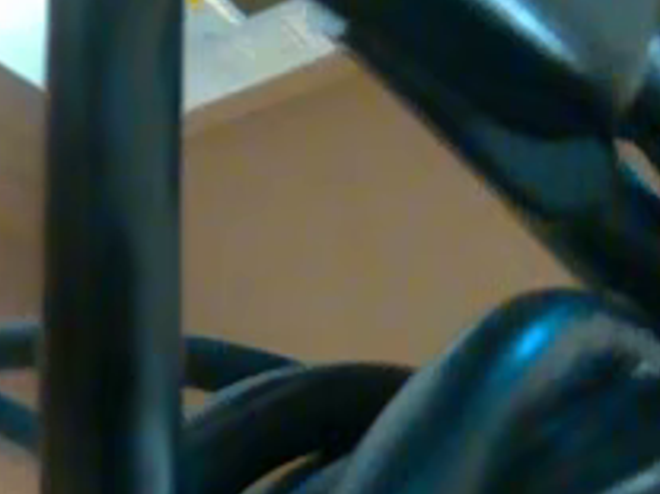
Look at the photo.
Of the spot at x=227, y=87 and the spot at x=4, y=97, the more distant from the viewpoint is the spot at x=227, y=87.
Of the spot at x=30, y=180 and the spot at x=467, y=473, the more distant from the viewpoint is the spot at x=30, y=180.
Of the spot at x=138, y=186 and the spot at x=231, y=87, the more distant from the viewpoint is the spot at x=231, y=87.
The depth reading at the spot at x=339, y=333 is 91cm.
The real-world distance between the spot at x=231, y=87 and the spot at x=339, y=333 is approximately 25cm.
